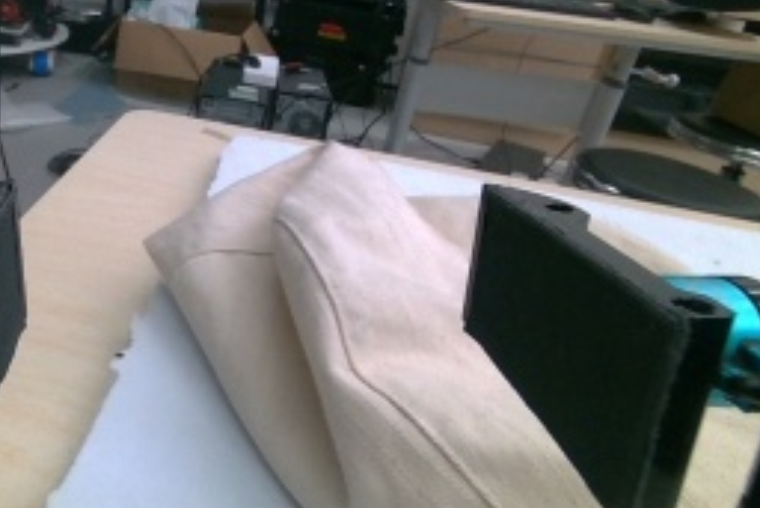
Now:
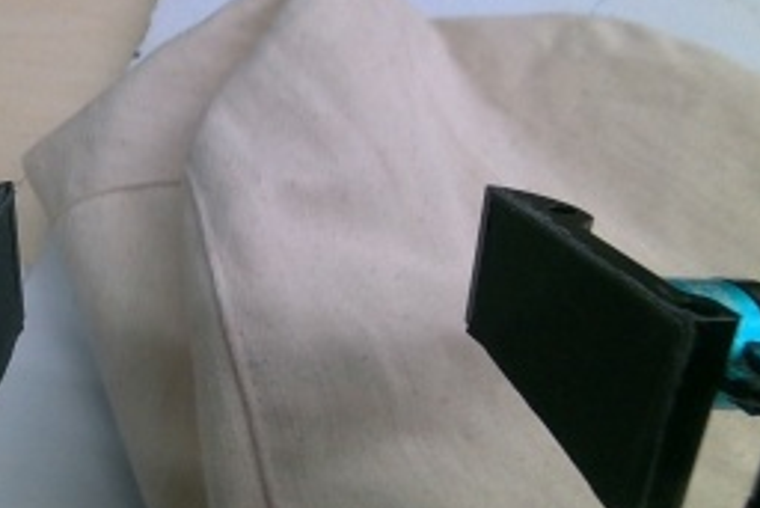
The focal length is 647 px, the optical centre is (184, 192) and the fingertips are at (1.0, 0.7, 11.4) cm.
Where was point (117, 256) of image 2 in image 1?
[221, 283]
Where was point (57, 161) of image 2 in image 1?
[173, 238]
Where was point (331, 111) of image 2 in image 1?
[356, 200]
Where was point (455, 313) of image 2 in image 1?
[452, 314]
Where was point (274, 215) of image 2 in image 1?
[334, 234]
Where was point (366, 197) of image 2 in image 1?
[383, 241]
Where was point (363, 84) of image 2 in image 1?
[372, 192]
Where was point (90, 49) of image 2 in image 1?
[158, 216]
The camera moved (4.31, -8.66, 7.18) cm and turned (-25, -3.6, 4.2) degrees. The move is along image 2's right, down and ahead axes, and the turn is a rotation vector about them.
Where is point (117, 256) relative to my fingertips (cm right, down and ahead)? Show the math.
Same point in image 1: (221, 283)
Lens distortion: small
Corrected for the turn = (221, 283) rotated by (25, 3.6, -4.2) degrees = (261, -11)
Shift in y = -11 − 256 = -267 px
Pixels from centre = -11 − 192 = -203 px
Depth = (focal length × move down − pixels from centre × move ahead) ÷ shift = (647 × (-8.66) − (-203) × 7.18) ÷ (-267) = (-5603.02 − (-1457.54)) ÷ (-267) = -4145.48 ÷ (-267) = 15.5 cm
Right of the camera = (x − centre x) × depth ÷ focal length = (117 − 184) × 15.5 ÷ 647 = -1.6 cm
Down from the camera = (y − centre y) × depth ÷ focal length = (256 − 192) × 15.5 ÷ 647 = 1.5 cm
Offset = (right, down, depth) − fingertips = (-1.6, 1.5, 15.5) − (1.0, 0.7, 11.4) = (-2.6, 0.8, 4.1) cm
Would closing now pinch that exact spot? no
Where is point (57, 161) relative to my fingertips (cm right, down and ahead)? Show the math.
Same point in image 1: (173, 238)
Lens distortion: small
Corrected for the turn = (173, 238) rotated by (25, 3.6, -4.2) degrees = (208, -56)
Shift in y = -56 − 161 = -217 px
Pixels from centre = -56 − 192 = -248 px
Depth = (focal length × move down − pixels from centre × move ahead) ÷ shift = (647 × (-8.66) − (-248) × 7.18) ÷ (-217) = (-5603.02 − (-1780.64)) ÷ (-217) = -3822.38 ÷ (-217) = 17.6 cm
Right of the camera = (x − centre x) × depth ÷ focal length = (57 − 184) × 17.6 ÷ 647 = -3.5 cm
Down from the camera = (y − centre y) × depth ÷ focal length = (161 − 192) × 17.6 ÷ 647 = -0.8 cm
Offset = (right, down, depth) − fingertips = (-3.5, -0.8, 17.6) − (1.0, 0.7, 11.4) = (-4.5, -1.5, 6.2) cm
Would closing now pinch that exact spot? no
